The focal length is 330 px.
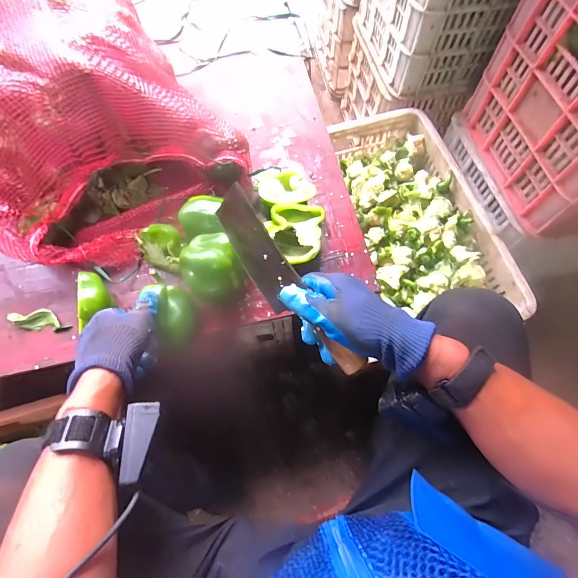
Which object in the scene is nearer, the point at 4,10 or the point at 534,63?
the point at 4,10

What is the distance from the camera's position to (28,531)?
238 millimetres

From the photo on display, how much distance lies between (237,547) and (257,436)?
36.8 cm

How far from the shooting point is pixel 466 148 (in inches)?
27.15

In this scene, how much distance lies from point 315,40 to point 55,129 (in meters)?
0.96

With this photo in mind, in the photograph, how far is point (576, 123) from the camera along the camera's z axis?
464 millimetres

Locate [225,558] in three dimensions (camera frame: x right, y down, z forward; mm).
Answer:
(-71, 300, 369)

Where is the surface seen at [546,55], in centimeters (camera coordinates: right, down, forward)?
(37.9, -34.3, 48.8)

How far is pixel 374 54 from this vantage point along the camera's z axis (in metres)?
0.77

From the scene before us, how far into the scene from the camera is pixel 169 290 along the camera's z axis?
1.535 feet

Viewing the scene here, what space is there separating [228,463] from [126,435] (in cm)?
48.1

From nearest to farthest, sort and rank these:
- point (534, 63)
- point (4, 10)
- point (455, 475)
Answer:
point (455, 475) < point (4, 10) < point (534, 63)

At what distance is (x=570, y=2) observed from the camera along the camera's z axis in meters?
0.44

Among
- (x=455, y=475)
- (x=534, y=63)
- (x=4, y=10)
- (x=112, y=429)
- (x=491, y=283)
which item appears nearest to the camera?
(x=112, y=429)

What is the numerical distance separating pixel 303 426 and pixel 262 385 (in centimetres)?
13.3

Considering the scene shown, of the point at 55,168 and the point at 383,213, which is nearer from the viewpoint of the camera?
the point at 55,168

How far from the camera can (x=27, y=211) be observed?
47.3cm

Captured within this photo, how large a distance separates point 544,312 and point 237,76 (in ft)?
3.16

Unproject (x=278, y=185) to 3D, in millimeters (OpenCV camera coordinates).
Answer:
(-16, -167, 539)

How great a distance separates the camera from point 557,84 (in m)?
0.48

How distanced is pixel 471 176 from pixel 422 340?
54.9 cm

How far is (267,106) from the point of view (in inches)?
25.89

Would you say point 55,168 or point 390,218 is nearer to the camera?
point 55,168
